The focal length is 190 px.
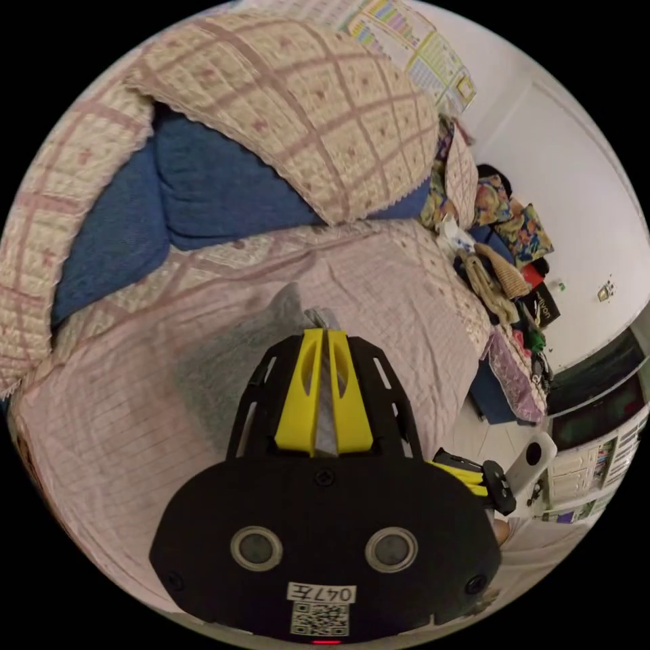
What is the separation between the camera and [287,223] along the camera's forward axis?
0.524 metres

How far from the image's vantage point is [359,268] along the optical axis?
0.613m

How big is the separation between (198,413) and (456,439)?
1.847 metres

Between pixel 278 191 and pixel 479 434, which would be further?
pixel 479 434

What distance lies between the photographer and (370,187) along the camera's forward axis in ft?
1.811

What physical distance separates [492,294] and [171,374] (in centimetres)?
144.2

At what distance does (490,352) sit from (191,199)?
5.712 ft

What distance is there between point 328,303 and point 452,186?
4.513 feet

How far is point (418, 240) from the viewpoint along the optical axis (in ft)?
3.079

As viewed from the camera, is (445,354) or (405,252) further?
(405,252)

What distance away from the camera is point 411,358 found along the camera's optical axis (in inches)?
20.81

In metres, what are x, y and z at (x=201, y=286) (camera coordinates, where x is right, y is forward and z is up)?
(-0.305, 0.397, 0.106)

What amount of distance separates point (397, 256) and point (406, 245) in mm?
180

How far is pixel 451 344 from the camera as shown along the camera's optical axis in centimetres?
63.4

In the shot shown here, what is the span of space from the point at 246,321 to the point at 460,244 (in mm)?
1525

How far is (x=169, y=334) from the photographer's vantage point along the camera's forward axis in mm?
324

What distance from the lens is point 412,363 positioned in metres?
0.520

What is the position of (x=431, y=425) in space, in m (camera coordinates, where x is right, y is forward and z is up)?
(0.299, 0.455, -0.273)

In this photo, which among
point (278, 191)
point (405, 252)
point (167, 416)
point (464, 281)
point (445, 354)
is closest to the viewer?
point (167, 416)

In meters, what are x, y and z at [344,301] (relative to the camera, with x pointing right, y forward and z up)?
(0.049, 0.525, 0.079)

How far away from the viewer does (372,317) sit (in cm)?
53.9

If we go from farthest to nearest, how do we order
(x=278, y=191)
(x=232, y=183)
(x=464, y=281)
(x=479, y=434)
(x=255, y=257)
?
1. (x=479, y=434)
2. (x=464, y=281)
3. (x=255, y=257)
4. (x=278, y=191)
5. (x=232, y=183)

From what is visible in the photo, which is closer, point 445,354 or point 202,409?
point 202,409
